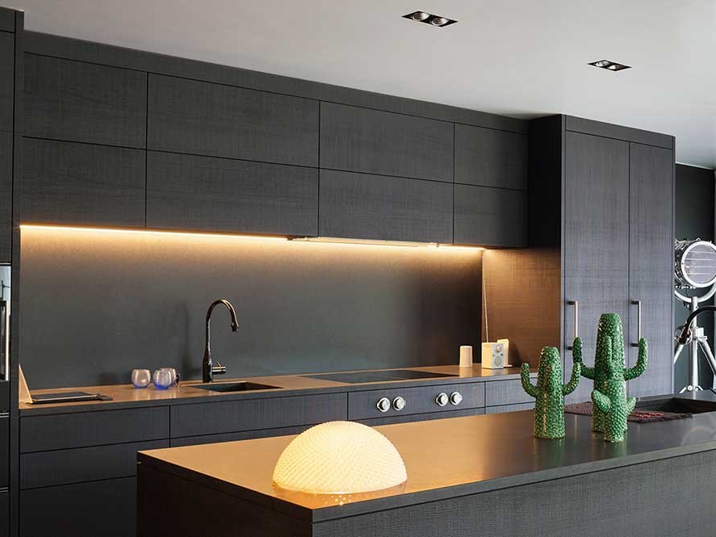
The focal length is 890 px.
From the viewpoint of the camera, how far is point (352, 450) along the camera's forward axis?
193 cm

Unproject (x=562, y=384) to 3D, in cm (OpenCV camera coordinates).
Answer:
(60, 34, 259)

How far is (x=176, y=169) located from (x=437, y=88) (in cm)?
145

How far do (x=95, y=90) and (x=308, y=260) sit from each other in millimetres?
1599

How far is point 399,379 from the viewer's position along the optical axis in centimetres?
499

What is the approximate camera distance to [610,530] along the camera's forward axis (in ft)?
7.64

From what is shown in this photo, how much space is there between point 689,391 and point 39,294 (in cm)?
300

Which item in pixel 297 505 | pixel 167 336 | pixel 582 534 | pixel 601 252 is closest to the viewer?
pixel 297 505

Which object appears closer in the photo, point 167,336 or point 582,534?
point 582,534

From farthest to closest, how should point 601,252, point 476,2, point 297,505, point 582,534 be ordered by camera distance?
point 601,252, point 476,2, point 582,534, point 297,505

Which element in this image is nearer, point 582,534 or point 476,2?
point 582,534

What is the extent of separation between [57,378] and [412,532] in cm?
278

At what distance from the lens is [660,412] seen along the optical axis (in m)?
3.36

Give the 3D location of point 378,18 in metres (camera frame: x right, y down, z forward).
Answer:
(0.08, -0.99, 3.53)

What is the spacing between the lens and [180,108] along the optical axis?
164 inches

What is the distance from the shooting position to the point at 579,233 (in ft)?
17.6

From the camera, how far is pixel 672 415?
3.10m

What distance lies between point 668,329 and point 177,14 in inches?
152

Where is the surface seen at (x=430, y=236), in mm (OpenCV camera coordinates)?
(414, -183, 5047)

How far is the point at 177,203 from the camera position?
165 inches

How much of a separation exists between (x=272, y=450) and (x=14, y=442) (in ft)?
5.05

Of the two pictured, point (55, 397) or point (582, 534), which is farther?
point (55, 397)

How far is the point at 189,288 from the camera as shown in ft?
15.3
